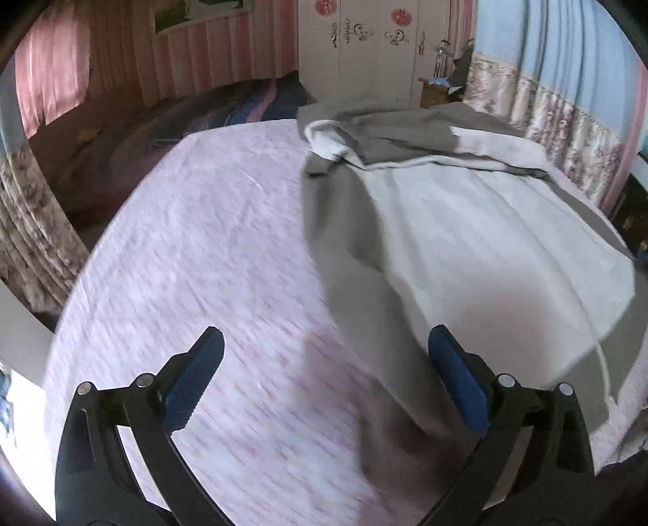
Prompt: How far is pixel (410, 318) from the pink sheet seen at (211, 251) (meters)?
Response: 0.180 m.

Prompt: Distance to the pink sheet seen at (211, 251) exceeds distance to pixel (245, 334) by how much (meters)?
Response: 0.053 m.

Prompt: Work out which of pixel (270, 96) and pixel (251, 143) is closer to the camera.
Response: Pixel (251, 143).

Prompt: What's nearer the camera in this picture, pixel (279, 150) or pixel (410, 318)?
Response: Pixel (410, 318).

Prompt: What's the distance to pixel (468, 220) from the camera position (meters)?
Response: 0.241 m.

